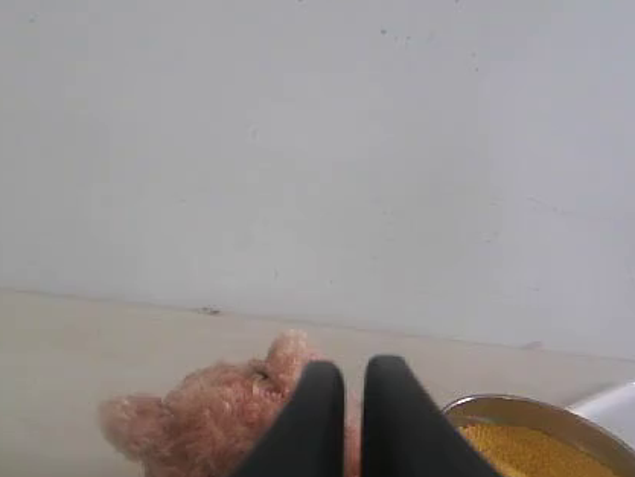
please estimate depth for the spot at (521, 465)
Measure in cm. No need to be exact.
48

please estimate depth for the bear at (197, 425)
Measure in cm. No need to be exact.
33

please estimate depth for the spot at (558, 29)
Measure in cm. No need to be exact.
63

please estimate depth for the spot at (89, 346)
Measure in cm. No need to be exact.
61

please estimate depth for the spot at (434, 121)
Measure in cm. No need to be exact.
66

please estimate depth for the spot at (550, 144)
Measure in cm. No need to be exact.
67

How far is the spot at (462, 99) from where the picture was taken in cm? No need to be exact.
65

